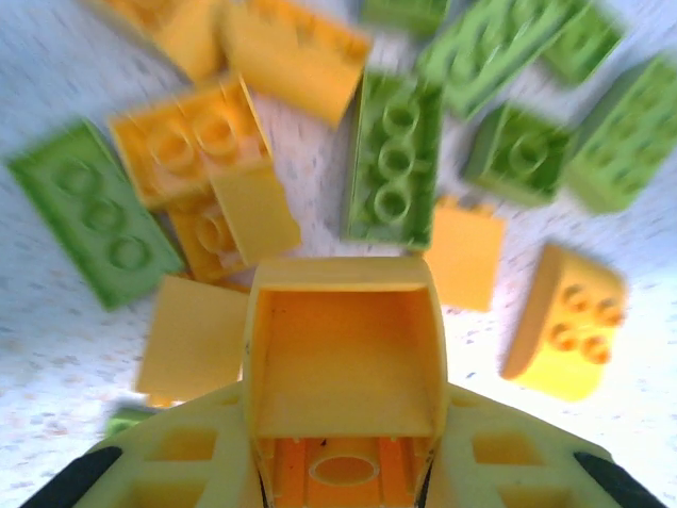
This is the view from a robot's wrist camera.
Can you see whether the surface at 598,164 or the orange lego @ 345,350 is farther from the camera?
surface at 598,164
How far is the surface at 600,78 from me, looking through this camera (inches)? Number only.
7.4
Depth of the surface at 245,107 from the viewer (inches)? Number only.
5.7
What is the depth value of the surface at 467,265 (inches)? Number only.
6.4
